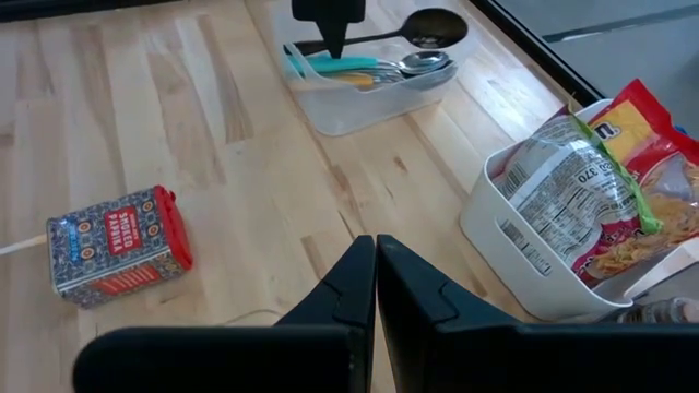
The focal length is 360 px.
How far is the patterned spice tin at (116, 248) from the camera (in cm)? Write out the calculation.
Real span ≈ 7.2 cm
Edge pixels: (102, 203), (130, 293)
Span in the image = sqrt((130 - 102)^2 + (293 - 203)^2) = 94 px
Distance = focal length * real span / span in the image = 360 * 7.2 / 94 = 27.6 cm
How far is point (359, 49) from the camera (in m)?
0.474
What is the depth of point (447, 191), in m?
0.364
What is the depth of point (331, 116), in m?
0.403
